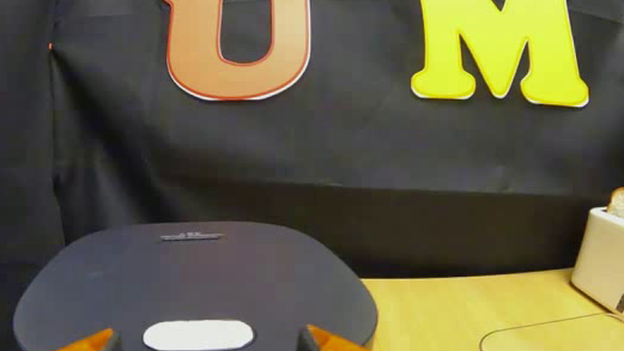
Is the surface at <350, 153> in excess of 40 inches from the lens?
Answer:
No
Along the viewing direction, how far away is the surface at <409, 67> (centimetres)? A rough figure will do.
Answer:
Its depth is about 59 centimetres.
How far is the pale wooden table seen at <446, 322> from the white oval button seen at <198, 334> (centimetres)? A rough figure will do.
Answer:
I'd say 45 centimetres.
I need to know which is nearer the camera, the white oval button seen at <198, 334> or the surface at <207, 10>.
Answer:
The closer one is the white oval button seen at <198, 334>.
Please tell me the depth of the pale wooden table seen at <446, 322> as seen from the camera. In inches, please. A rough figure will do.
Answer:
That's 19 inches.
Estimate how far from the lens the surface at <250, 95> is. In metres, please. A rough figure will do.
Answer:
I'd say 0.63 metres.
